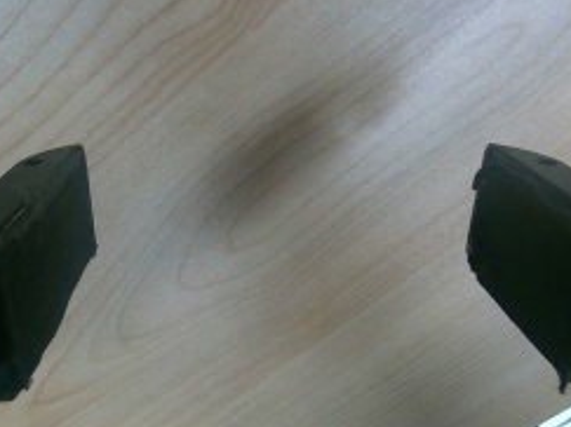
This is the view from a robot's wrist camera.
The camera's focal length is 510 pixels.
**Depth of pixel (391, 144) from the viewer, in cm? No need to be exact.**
around 15 cm

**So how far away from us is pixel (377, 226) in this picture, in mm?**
around 162 mm

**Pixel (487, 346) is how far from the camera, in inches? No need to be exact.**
around 7 in

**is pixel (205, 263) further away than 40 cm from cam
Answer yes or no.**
no

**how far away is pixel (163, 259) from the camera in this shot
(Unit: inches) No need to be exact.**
around 6 in

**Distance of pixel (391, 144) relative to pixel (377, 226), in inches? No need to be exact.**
around 1 in

